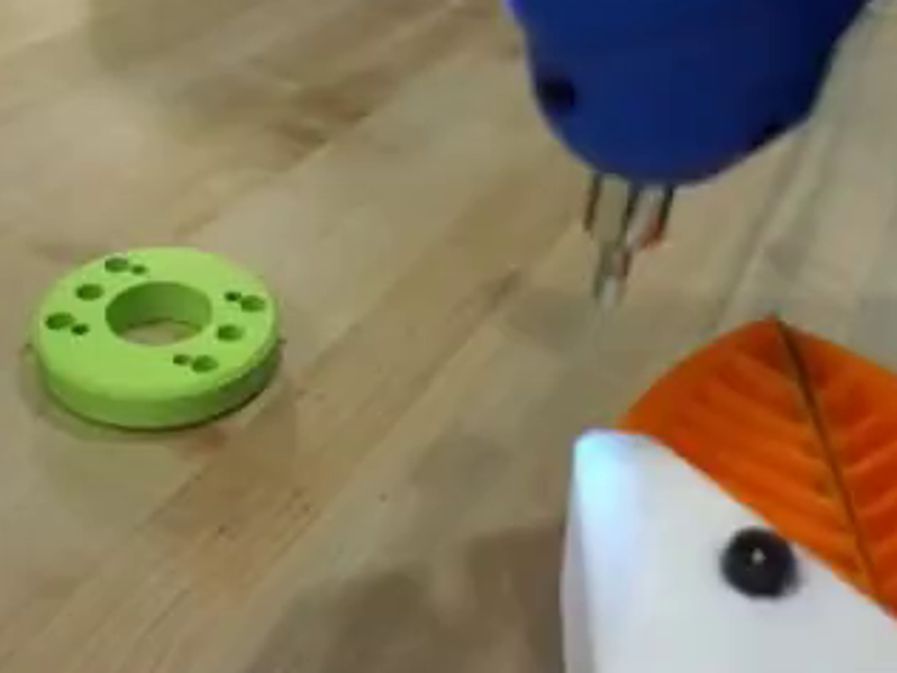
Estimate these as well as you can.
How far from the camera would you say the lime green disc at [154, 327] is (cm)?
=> 41.0 centimetres
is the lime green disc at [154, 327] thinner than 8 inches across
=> yes
